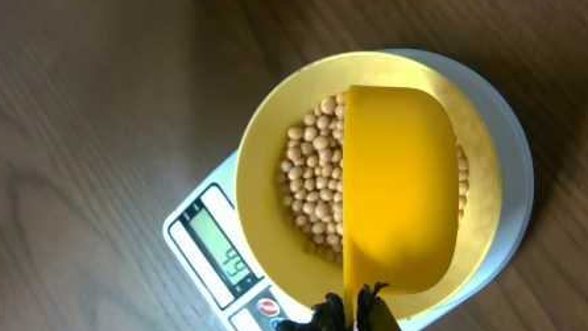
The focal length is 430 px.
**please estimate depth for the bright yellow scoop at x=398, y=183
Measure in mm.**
It's about 110 mm away.

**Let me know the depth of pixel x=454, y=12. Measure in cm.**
Estimated at 24.7 cm.

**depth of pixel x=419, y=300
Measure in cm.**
18.0 cm or so.

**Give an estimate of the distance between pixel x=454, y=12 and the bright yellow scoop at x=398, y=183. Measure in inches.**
Looks like 7.1 in.

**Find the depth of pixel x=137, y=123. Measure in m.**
Looks like 0.325 m.

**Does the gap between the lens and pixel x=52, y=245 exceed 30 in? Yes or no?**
No

